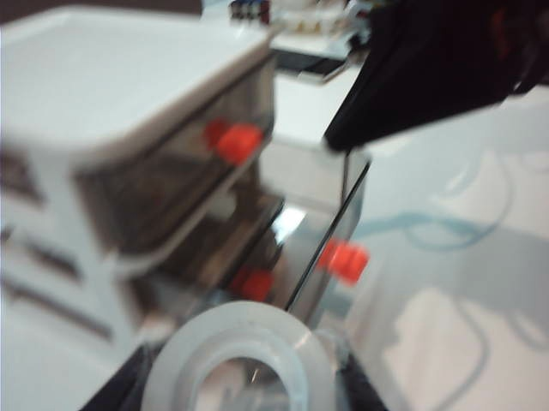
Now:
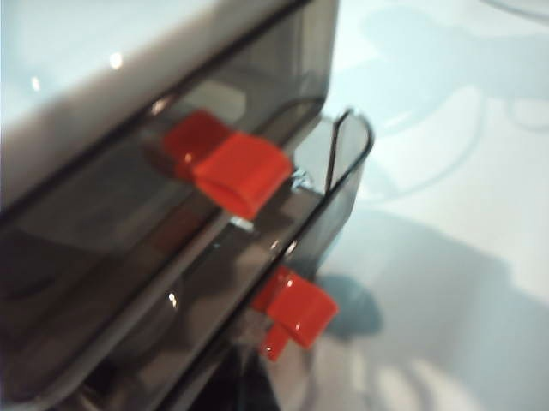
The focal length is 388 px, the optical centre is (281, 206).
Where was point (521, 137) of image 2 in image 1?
[409, 163]
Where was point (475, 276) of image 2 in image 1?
[387, 246]
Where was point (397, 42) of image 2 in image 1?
[319, 116]
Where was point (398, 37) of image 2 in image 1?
[319, 113]
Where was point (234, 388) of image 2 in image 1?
on the gripper
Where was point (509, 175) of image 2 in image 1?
[404, 186]
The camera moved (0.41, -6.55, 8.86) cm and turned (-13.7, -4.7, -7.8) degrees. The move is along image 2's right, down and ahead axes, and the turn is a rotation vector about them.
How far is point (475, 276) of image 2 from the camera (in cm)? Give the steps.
Same point in image 1: (387, 246)
Lens distortion: small
With the camera's turn undone = (387, 246) rotated by (13.7, 4.7, 7.8) degrees = (422, 170)
Parallax in y = 170 − 276 = -106 px
Pixels from centre = 170 − 206 = -36 px
Depth = (focal length × move down − pixels from centre × move ahead) / parallax = (388 × (-6.55) − (-36) × 8.86) / (-106) = (-2541.4 − (-318.96)) / (-106) = -2222.44 / (-106) = 21.0 cm
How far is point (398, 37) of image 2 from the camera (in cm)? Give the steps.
Same point in image 1: (319, 113)
Lens distortion: small
With the camera's turn undone = (319, 113) rotated by (13.7, 4.7, 7.8) degrees = (377, 14)
Parallax in y = 14 − 37 = -23 px
Pixels from centre = 14 − 206 = -192 px
Depth = (focal length × move down − pixels from centre × move ahead) / parallax = (388 × (-6.55) − (-192) × 8.86) / (-23) = (-2541.4 − (-1701.12)) / (-23) = -840.28 / (-23) = 36.5 cm
